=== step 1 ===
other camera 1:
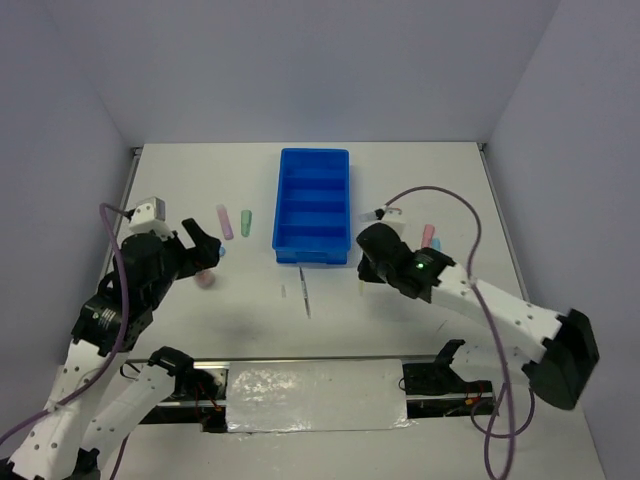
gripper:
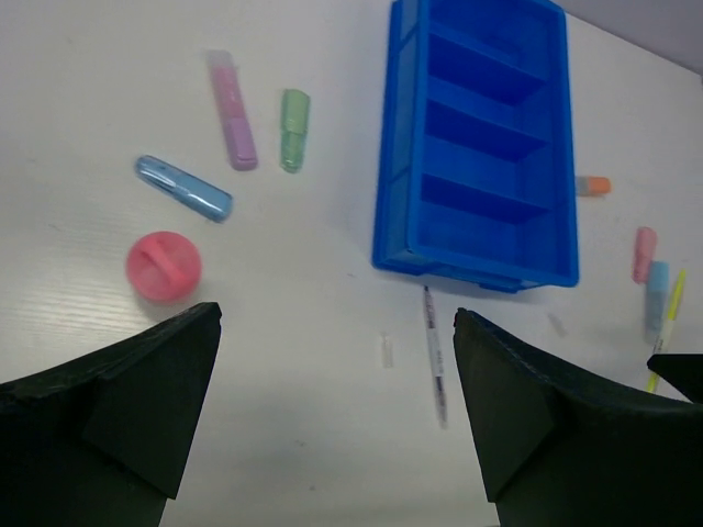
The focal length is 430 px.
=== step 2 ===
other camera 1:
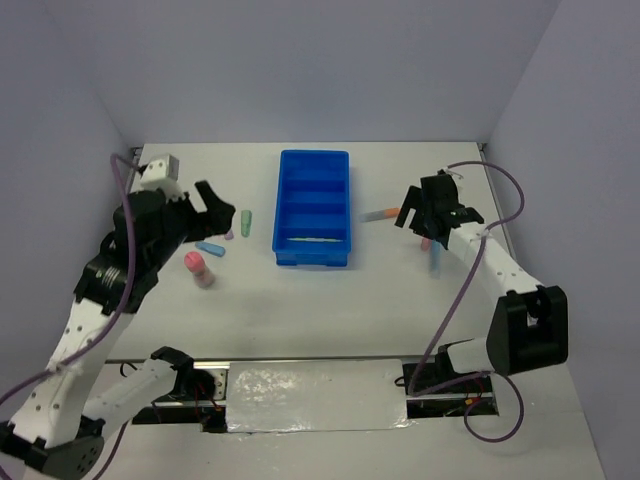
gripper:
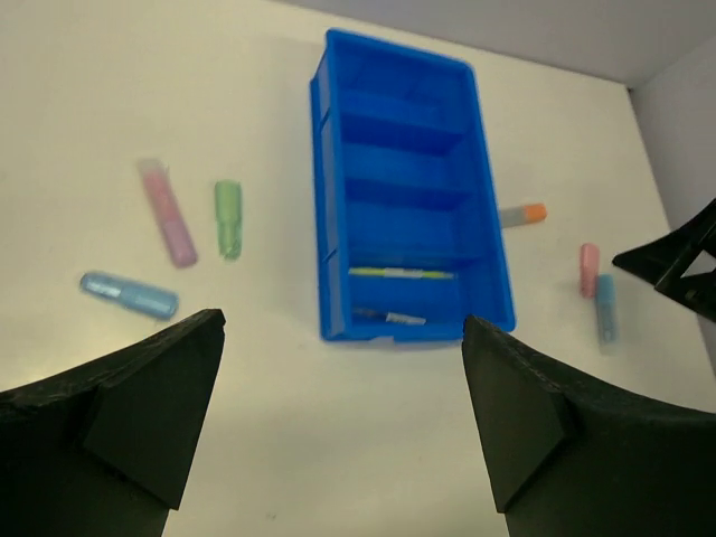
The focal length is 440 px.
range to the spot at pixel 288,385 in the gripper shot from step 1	381 millimeters.
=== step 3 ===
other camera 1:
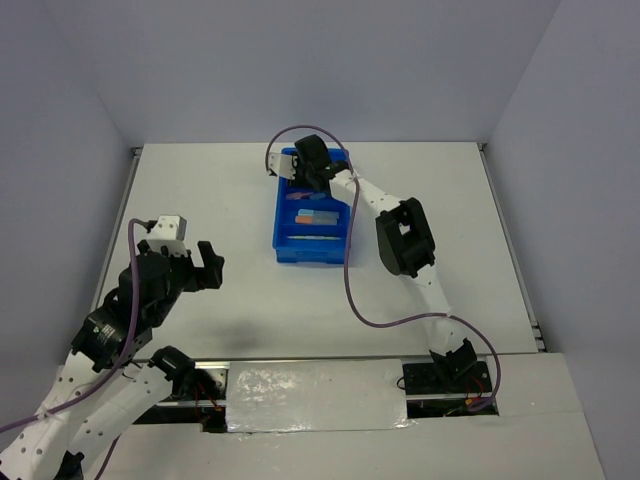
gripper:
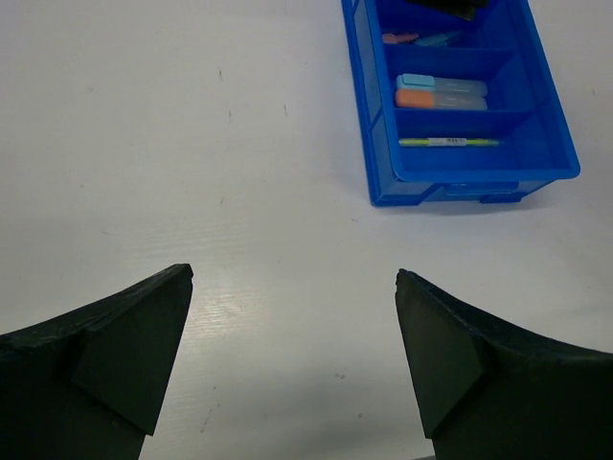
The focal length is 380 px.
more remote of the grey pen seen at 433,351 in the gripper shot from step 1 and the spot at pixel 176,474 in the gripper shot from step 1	The grey pen seen at 433,351 in the gripper shot from step 1.
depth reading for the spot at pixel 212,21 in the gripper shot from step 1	419 millimeters.
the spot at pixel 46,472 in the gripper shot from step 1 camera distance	68 millimeters.
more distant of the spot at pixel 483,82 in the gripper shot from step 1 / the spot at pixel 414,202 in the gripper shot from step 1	The spot at pixel 483,82 in the gripper shot from step 1.
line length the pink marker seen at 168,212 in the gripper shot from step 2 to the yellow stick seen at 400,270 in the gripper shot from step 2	260 millimeters.
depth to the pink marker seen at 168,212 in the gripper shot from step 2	438 millimeters.
